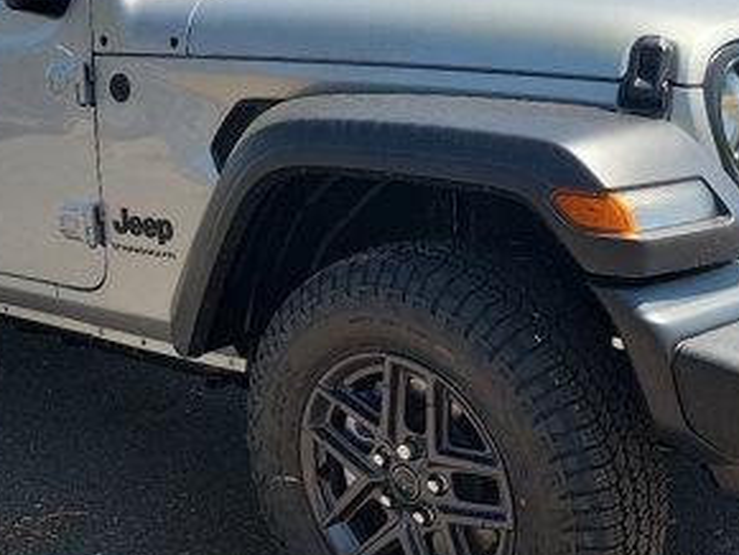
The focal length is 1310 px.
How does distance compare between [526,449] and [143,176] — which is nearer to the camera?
[526,449]

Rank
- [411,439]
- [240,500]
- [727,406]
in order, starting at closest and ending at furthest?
[727,406] → [411,439] → [240,500]

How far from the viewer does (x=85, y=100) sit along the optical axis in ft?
10.4

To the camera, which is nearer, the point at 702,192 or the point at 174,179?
the point at 702,192

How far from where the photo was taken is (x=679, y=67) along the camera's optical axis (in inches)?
93.8

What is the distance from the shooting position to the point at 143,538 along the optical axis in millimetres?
3568

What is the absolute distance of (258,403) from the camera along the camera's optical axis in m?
2.87

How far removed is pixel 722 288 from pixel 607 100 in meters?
0.39

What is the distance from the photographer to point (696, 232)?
7.53 feet

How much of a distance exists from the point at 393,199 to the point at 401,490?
67 centimetres

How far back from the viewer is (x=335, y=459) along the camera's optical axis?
2858 millimetres

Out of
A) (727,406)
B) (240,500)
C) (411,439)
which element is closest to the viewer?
(727,406)

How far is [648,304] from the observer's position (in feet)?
7.45

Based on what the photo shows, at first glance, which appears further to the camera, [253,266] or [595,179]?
[253,266]

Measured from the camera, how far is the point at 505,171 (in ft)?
7.65

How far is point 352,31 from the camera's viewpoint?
2.71 metres

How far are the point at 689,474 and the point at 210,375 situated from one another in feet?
4.69

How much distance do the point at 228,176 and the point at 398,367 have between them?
1.79ft

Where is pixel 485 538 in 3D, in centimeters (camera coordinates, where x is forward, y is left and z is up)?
(276, -24, -54)

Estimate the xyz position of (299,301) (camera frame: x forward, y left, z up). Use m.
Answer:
(2.75, 0.15, -0.05)

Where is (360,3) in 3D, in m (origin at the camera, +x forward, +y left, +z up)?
(2.76, 0.02, 0.58)

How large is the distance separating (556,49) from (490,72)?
0.44ft

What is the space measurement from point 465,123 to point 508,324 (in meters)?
0.38
